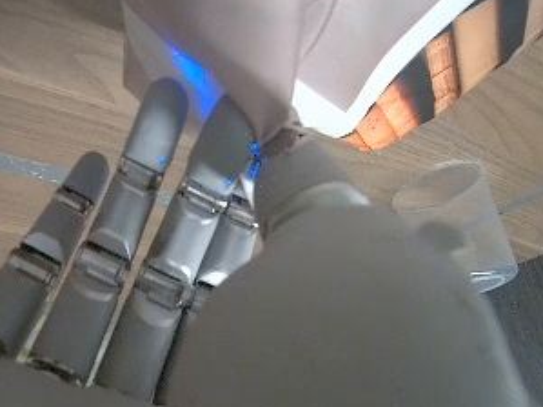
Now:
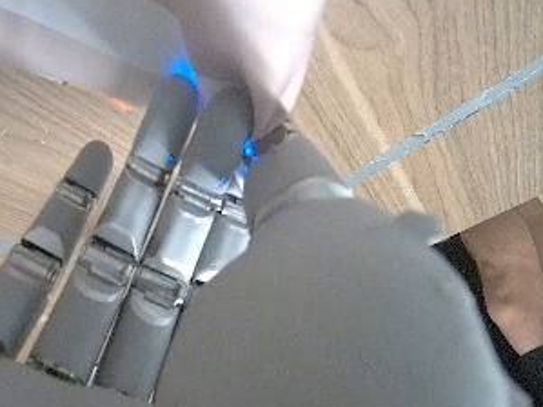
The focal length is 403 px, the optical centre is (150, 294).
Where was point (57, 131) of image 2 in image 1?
[386, 153]
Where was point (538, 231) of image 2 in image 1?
out of view
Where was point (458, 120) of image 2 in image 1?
out of view
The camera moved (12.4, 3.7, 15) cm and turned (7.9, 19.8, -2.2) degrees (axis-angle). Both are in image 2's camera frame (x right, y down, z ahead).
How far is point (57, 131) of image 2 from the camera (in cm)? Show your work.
Same point in image 1: (386, 153)
Lens distortion: small, but non-square pixels can throw off triangulation
Estimated depth: about 23.4 cm
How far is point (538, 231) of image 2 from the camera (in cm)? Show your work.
Same point in image 1: out of view, so can't triangulate
Estimated depth: about 98.8 cm
